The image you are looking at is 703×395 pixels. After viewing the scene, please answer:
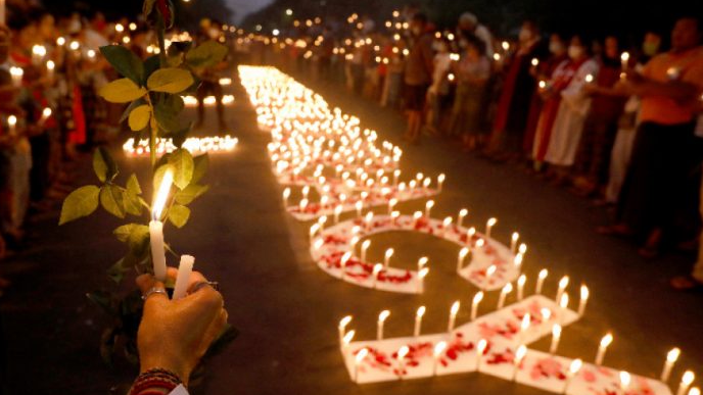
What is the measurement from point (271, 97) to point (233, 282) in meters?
13.4

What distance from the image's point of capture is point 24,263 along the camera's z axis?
5.14 meters

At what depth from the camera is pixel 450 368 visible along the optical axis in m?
3.87

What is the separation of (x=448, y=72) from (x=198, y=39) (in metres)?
5.93

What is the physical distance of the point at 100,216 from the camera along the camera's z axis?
21.0 feet

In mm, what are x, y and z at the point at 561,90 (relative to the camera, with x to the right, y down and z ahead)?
(3376, -1725, 8906)

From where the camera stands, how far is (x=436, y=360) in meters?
3.85

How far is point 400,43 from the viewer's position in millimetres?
17369

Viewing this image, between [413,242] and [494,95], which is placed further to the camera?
[494,95]

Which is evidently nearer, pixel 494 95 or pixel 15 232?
pixel 15 232

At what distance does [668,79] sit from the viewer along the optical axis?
18.7 feet

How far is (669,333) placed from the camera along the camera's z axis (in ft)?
15.2

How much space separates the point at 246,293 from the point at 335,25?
54.3 meters

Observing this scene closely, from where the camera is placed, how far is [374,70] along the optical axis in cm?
2009

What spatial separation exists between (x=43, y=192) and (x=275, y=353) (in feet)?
14.6

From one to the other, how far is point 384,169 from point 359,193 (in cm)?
152

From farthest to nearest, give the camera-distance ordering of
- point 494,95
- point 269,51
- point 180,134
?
1. point 269,51
2. point 494,95
3. point 180,134

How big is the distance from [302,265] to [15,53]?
13.3ft

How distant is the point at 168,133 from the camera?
1.50 metres

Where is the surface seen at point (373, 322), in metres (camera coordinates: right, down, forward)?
(0.18, 1.01, 4.43)

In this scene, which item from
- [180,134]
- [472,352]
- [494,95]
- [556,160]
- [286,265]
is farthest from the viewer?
[494,95]

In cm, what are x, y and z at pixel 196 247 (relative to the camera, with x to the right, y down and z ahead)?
(-162, 52, 573)
